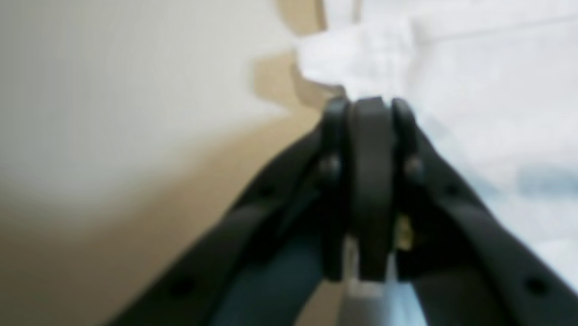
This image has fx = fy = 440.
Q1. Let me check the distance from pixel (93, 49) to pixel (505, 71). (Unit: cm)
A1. It's about 13.5 centimetres.

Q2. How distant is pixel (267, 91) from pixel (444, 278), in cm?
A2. 7.9 centimetres or so.

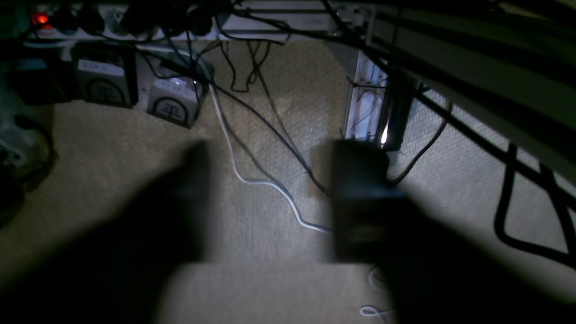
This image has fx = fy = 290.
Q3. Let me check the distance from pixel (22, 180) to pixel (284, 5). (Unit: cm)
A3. It's about 78.3 centimetres.

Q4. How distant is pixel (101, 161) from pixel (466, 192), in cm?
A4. 92.1 centimetres or so.

